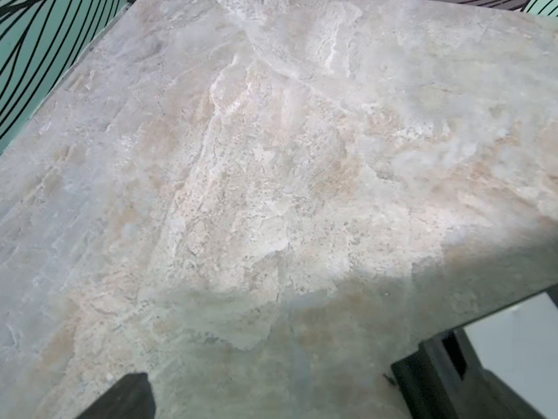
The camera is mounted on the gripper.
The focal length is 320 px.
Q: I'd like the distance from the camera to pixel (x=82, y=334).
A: Maybe 17.1 centimetres.
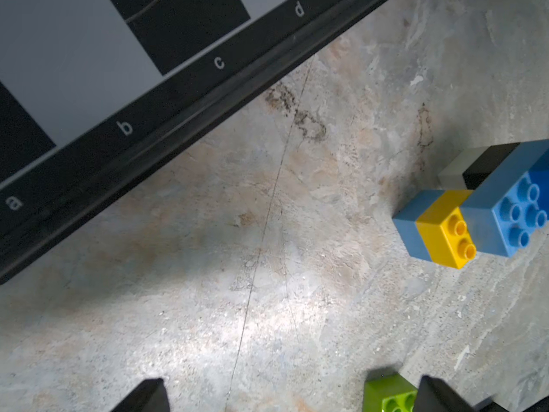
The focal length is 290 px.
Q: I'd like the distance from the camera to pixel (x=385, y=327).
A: Maybe 19.5 centimetres.
